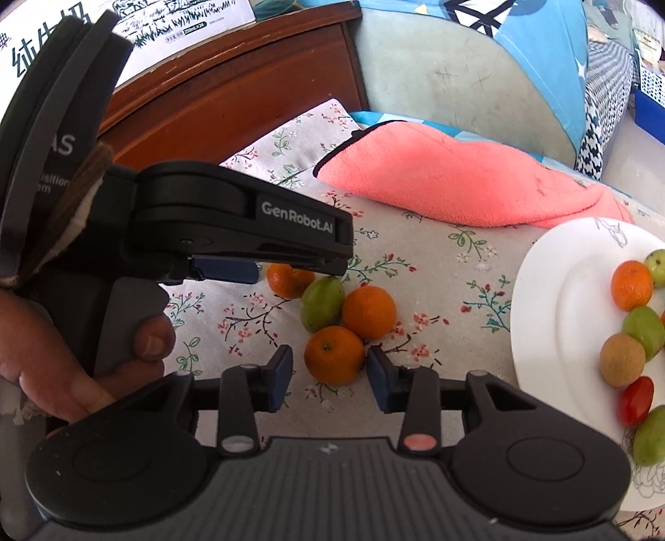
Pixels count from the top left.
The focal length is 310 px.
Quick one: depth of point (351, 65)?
14.6 inches.
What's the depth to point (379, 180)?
9.9 inches.
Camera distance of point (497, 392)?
2.9 inches.
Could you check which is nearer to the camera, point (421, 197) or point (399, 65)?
Point (421, 197).
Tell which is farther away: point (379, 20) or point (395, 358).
Point (379, 20).
